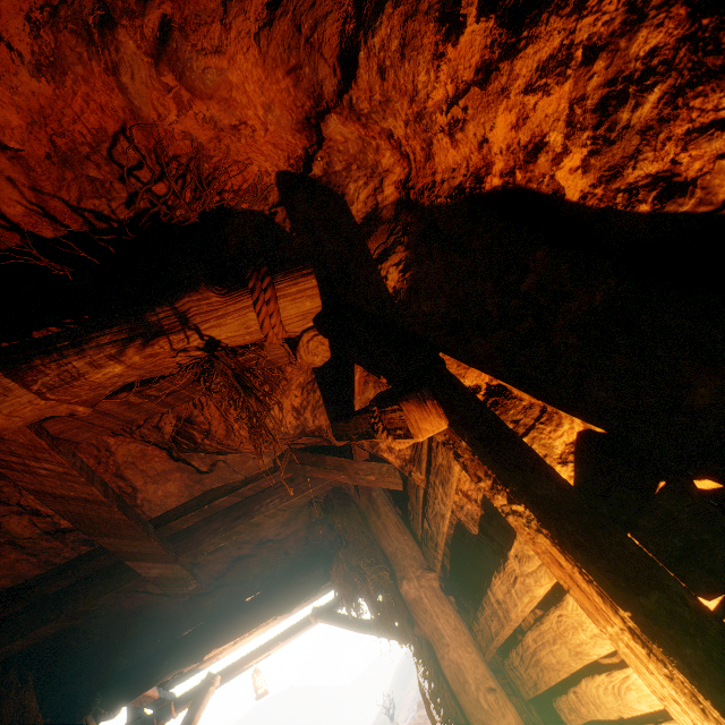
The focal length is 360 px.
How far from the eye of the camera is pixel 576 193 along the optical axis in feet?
3.65

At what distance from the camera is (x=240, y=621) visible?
5.10 metres

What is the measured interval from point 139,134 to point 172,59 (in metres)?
0.40

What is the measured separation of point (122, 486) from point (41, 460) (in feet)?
3.40

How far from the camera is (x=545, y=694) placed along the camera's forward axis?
10.6 feet

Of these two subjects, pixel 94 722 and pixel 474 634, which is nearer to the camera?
pixel 474 634

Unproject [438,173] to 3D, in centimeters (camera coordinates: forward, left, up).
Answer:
(155, -33, 81)

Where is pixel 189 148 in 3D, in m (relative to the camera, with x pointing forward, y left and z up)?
(1.90, 0.90, 1.12)

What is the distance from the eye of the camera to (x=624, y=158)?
958 millimetres

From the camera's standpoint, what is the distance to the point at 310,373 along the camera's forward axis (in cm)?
301

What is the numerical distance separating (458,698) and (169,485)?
3.01 m

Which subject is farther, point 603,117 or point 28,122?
point 28,122

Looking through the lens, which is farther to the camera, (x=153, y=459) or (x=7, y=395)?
(x=153, y=459)

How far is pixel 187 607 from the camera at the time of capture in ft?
15.0

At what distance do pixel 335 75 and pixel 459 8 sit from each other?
1.79ft

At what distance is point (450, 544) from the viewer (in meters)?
3.62

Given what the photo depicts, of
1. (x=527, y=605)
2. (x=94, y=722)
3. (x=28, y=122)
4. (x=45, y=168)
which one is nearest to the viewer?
(x=28, y=122)

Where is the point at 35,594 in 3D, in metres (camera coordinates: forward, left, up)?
(3.10, 2.79, -1.98)

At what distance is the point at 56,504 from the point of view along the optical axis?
2.42m

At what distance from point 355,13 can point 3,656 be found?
16.9 ft

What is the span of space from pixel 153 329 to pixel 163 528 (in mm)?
2525

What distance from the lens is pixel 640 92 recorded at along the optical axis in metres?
0.86

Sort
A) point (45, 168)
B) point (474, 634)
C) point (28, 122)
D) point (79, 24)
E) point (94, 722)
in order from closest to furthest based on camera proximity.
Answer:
point (79, 24) < point (28, 122) < point (45, 168) < point (474, 634) < point (94, 722)
